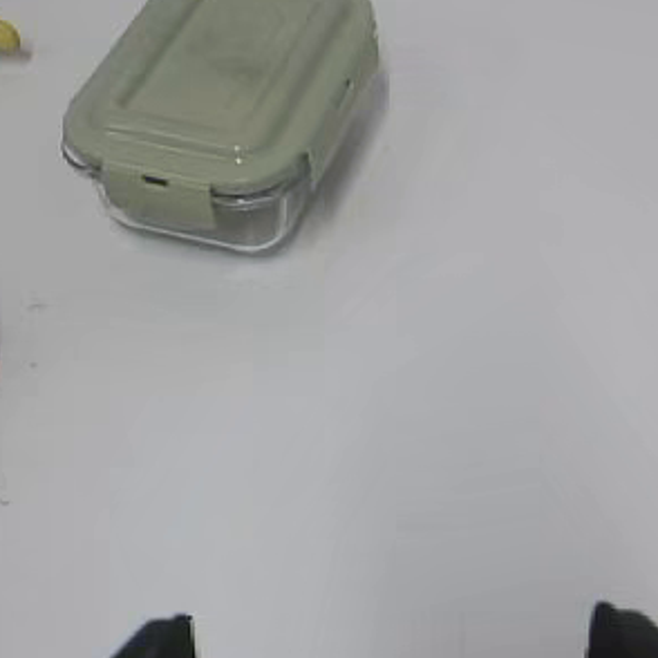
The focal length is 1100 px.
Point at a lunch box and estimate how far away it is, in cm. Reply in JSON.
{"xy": [222, 101], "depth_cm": 43.8}
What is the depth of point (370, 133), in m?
0.517
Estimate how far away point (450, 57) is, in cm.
55.0
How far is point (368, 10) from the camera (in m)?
0.479
